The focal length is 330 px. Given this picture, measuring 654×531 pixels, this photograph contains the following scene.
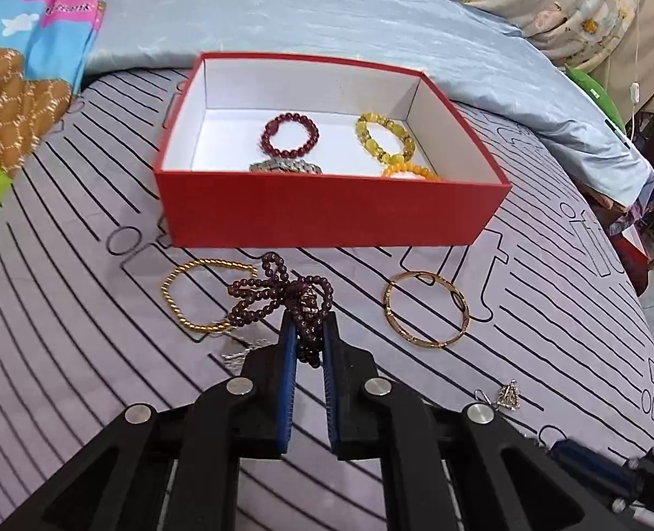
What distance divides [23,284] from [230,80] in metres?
0.256

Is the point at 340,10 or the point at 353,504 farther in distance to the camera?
the point at 340,10

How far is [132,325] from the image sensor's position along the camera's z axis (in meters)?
0.167

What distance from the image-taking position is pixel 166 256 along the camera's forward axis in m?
0.197

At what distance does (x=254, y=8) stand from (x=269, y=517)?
25.54 inches

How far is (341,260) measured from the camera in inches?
8.73

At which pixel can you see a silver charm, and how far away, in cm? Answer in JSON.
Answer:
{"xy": [506, 395], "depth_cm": 18.5}

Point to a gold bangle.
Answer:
[427,309]

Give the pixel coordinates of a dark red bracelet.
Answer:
(289, 136)

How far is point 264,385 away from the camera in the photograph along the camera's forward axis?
0.083 metres

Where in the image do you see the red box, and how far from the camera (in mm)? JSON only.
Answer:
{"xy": [330, 211], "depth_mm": 193}

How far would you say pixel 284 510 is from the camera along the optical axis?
132mm

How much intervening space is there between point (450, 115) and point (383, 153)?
0.073 m

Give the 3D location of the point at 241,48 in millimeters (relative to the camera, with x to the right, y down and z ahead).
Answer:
(-100, -256, 324)

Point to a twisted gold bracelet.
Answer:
(195, 290)

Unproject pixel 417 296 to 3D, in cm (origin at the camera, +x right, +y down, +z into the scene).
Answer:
(6.0, 2.1, 21.7)

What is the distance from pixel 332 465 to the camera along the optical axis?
0.150 metres

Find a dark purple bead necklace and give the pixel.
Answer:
[279,298]

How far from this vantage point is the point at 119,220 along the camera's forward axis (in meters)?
0.203

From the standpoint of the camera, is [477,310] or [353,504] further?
[477,310]

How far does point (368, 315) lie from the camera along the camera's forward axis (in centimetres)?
20.3

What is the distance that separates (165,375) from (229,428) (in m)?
0.116

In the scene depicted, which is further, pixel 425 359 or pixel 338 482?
pixel 425 359
